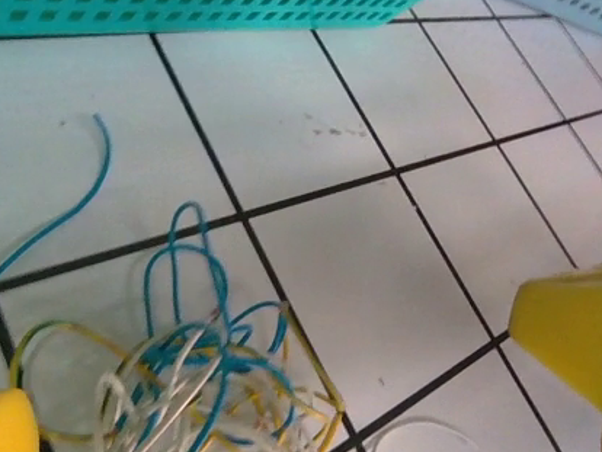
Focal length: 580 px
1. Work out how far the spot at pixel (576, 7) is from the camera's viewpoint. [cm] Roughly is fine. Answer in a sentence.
Relative to the camera, the spot at pixel (576, 7) sits at a depth of 49 centimeters.
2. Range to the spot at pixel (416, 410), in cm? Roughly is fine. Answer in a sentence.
The spot at pixel (416, 410) appears at a camera distance of 24 centimeters.
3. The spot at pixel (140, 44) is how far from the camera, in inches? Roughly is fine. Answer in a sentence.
The range from the camera to the spot at pixel (140, 44) is 10 inches.
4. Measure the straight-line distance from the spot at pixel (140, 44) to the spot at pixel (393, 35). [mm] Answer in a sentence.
The estimated distance from the spot at pixel (393, 35) to the spot at pixel (140, 44) is 173 millimeters.
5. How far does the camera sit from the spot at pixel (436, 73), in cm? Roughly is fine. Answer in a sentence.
The distance between the lens and the spot at pixel (436, 73) is 37 centimeters.
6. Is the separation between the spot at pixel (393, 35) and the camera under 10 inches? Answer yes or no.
No
